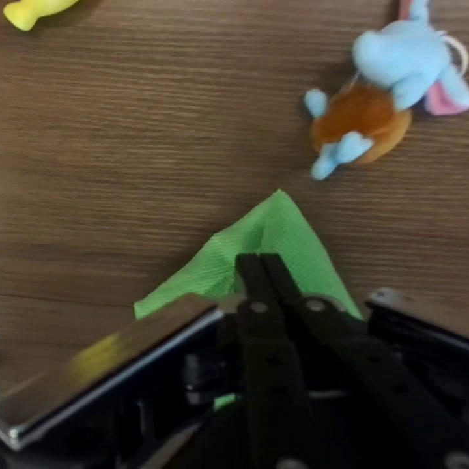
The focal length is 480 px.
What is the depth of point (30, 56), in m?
0.285
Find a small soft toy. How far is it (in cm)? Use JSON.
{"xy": [402, 59], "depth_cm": 22.3}
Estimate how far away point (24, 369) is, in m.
0.350
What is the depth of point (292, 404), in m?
0.087
